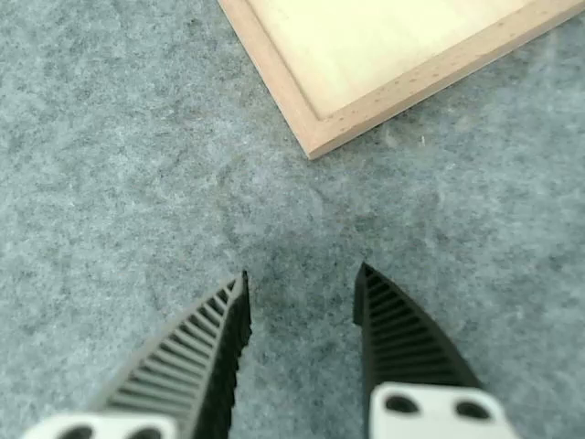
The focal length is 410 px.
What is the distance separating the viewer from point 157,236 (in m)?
0.147

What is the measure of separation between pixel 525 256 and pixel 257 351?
86 mm

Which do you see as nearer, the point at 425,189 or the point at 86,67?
the point at 425,189

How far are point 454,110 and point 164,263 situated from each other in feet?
0.365

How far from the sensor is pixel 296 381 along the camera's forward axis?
0.416 feet

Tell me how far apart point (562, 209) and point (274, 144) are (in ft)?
0.306

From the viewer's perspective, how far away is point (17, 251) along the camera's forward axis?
156mm

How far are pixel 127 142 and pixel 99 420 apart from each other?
112 millimetres

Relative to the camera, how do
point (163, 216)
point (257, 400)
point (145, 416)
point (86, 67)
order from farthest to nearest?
1. point (86, 67)
2. point (163, 216)
3. point (257, 400)
4. point (145, 416)

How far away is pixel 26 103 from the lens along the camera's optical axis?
17.1 cm

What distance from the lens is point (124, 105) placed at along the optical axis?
0.162 meters

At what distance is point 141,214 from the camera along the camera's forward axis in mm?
150

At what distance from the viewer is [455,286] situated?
0.409 feet

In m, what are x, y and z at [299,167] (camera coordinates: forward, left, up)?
(0.143, -0.003, 0.019)

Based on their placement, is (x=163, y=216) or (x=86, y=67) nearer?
(x=163, y=216)

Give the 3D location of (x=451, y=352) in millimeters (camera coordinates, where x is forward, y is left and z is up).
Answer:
(87, -33, -27)

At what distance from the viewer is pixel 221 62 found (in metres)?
0.159

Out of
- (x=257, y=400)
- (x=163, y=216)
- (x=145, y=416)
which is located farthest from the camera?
(x=163, y=216)

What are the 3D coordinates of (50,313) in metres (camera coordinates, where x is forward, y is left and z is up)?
(0.148, 0.086, -0.033)

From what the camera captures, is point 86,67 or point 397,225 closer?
point 397,225

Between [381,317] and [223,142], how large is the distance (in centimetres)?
8.6

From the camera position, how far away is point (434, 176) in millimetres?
134
